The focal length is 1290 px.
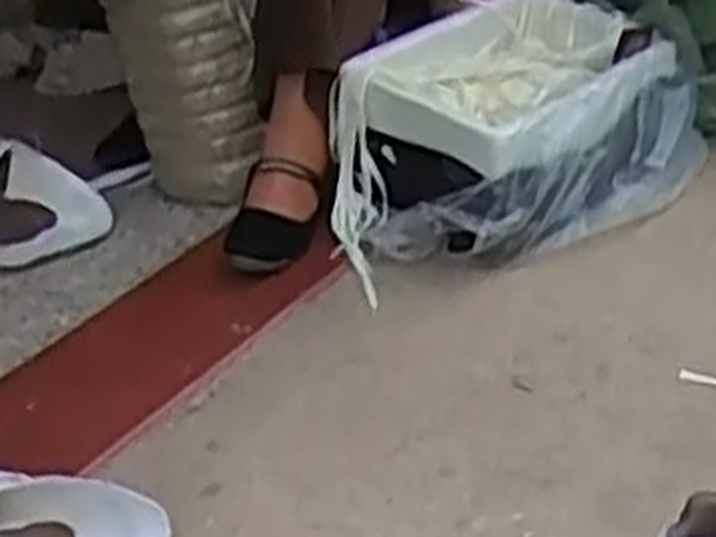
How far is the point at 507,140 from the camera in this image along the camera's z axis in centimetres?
131.0

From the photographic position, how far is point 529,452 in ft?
3.790

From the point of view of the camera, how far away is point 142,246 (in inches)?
60.63

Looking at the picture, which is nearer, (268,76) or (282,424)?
(282,424)

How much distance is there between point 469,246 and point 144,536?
49.0 centimetres

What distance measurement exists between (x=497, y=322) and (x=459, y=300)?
5.9 cm

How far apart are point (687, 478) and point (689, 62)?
54.6 centimetres

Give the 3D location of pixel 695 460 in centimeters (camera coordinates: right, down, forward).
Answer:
(30.6, 17.4, 114.0)

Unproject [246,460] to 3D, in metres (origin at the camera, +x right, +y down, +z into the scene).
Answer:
(-0.100, 0.174, 1.170)

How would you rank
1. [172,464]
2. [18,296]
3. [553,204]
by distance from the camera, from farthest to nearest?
[18,296], [553,204], [172,464]

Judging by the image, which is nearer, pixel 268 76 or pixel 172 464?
pixel 172 464

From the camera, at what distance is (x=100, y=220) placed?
5.152ft

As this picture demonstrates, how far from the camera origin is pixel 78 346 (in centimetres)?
125.5

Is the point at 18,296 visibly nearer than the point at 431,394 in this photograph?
No

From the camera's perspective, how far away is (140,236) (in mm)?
1557

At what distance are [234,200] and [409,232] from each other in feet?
0.890

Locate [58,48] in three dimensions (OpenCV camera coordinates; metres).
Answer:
(-0.457, -0.335, 2.055)

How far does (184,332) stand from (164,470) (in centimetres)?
18.0

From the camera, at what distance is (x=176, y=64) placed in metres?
1.515

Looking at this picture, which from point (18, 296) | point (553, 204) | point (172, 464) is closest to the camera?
point (172, 464)

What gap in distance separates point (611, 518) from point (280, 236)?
503 mm

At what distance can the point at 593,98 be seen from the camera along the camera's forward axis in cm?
137.9

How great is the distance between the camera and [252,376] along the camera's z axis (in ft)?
4.171
